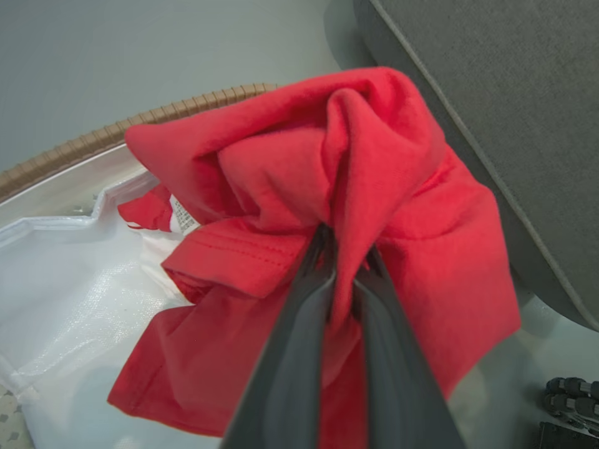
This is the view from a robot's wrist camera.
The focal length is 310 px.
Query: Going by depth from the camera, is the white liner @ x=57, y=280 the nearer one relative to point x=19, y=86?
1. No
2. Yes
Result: 2
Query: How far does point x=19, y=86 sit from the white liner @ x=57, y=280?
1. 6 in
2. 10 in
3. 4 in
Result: 2
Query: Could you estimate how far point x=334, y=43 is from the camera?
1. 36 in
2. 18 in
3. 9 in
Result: 2
